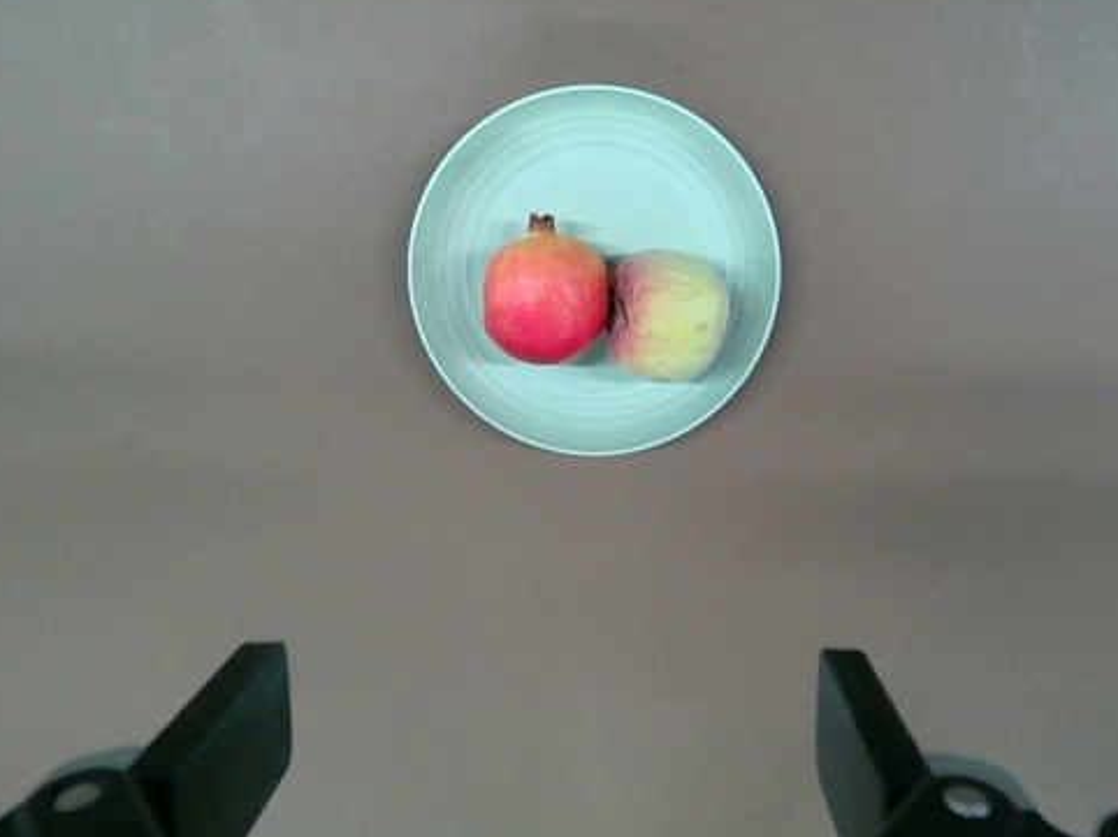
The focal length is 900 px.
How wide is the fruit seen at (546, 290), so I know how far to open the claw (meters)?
0.074 meters
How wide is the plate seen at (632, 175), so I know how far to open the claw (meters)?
0.225 meters
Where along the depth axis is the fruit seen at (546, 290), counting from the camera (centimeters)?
50.1 centimeters
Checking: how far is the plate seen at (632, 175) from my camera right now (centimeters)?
55.3 centimeters
